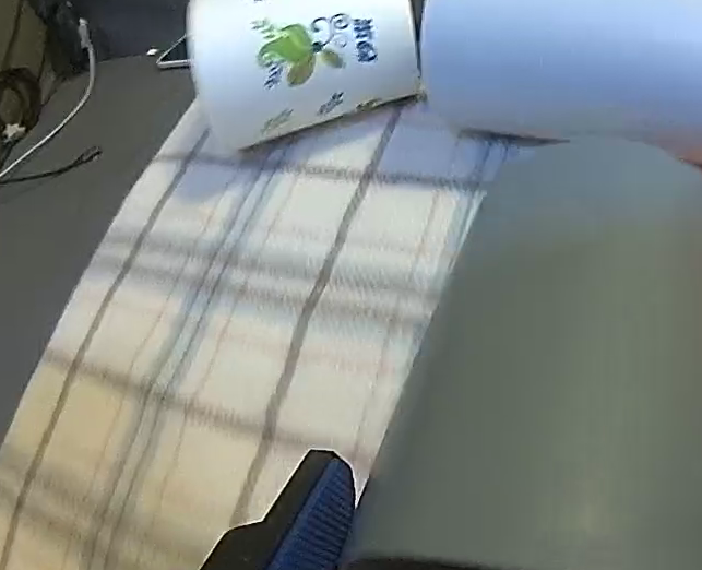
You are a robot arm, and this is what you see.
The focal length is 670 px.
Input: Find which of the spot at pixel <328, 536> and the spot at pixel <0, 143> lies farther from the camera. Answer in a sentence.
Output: Of the spot at pixel <328, 536> and the spot at pixel <0, 143>, the more remote from the camera is the spot at pixel <0, 143>.
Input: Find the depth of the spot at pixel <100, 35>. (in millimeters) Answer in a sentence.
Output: From where the picture was taken, the spot at pixel <100, 35> is about 853 millimeters away.
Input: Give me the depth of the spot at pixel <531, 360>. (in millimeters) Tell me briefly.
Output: The spot at pixel <531, 360> sits 101 millimeters from the camera.
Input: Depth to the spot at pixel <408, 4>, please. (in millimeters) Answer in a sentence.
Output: The spot at pixel <408, 4> appears at a camera distance of 233 millimeters.
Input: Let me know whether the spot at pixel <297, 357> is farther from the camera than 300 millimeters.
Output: No
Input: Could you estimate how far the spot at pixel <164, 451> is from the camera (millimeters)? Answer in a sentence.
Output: The spot at pixel <164, 451> appears at a camera distance of 208 millimeters.
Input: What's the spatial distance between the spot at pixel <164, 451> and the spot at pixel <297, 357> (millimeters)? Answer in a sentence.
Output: The distance from the spot at pixel <164, 451> to the spot at pixel <297, 357> is 54 millimeters.
